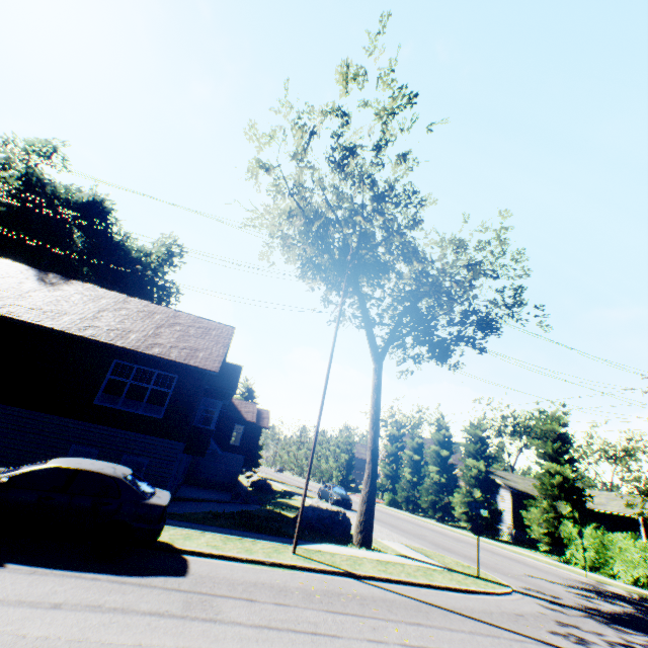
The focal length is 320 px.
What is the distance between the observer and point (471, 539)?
2520 centimetres

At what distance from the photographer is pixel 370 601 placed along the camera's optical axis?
7648 millimetres

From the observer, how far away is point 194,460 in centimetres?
3200

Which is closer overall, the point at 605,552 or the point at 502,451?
the point at 605,552

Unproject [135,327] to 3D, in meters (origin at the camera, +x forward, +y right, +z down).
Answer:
(17.27, -10.06, 0.19)

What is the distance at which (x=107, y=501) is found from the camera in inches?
284

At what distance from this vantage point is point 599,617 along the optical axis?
1052cm

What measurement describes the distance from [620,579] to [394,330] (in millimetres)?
19422

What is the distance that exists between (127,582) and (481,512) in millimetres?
12237

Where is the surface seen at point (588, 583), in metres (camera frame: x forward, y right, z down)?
(16.67, 13.62, 13.36)

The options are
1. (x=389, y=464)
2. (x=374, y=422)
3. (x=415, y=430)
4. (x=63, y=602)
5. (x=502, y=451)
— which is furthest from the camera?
(x=502, y=451)

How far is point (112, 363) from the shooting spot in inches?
588

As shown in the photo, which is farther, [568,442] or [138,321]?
[568,442]

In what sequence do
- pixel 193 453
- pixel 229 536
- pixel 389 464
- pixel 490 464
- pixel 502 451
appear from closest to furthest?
pixel 229 536 → pixel 193 453 → pixel 490 464 → pixel 389 464 → pixel 502 451

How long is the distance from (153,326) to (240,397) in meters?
37.2

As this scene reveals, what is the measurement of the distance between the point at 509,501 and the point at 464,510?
4.78 m

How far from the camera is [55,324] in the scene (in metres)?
14.8

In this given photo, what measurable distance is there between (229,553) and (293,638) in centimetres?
408

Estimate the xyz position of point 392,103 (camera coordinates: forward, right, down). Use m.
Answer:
(13.48, 2.84, -9.16)

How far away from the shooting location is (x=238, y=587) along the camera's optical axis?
22.5 feet

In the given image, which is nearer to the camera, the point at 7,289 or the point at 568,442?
the point at 7,289

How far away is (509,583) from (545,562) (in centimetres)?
1134

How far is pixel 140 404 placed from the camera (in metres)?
36.5
